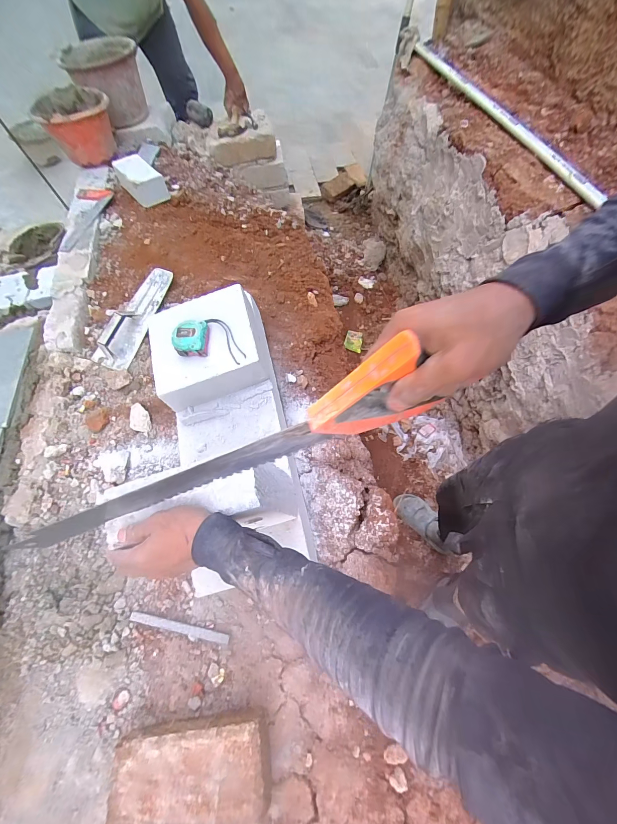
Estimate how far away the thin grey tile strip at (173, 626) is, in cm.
56.0
